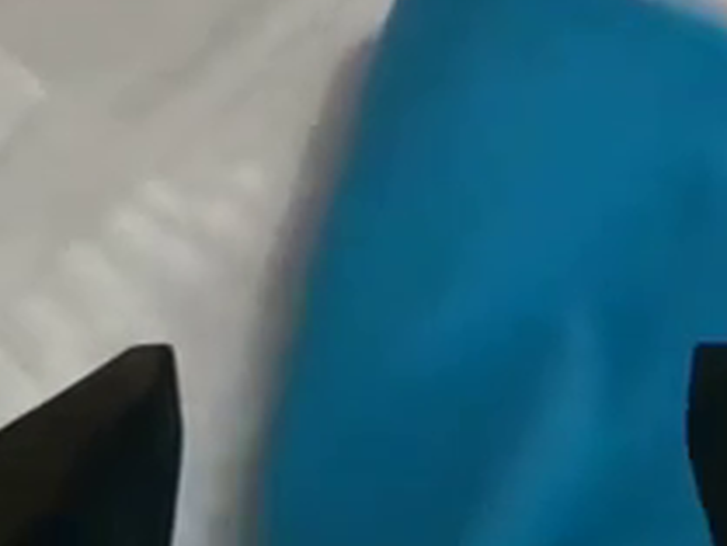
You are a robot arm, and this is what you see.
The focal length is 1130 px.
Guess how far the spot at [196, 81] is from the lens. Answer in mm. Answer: About 212mm.
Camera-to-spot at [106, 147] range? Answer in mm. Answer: Roughly 199mm.
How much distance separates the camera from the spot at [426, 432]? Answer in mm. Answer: The camera is 189mm from the spot at [426, 432].
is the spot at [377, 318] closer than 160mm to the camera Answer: No
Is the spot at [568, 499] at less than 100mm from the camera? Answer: No
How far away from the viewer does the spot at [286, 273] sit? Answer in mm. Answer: About 204mm.
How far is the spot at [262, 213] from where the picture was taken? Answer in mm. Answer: It's about 207mm away.
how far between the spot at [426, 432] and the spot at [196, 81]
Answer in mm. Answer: Best guess: 79mm.
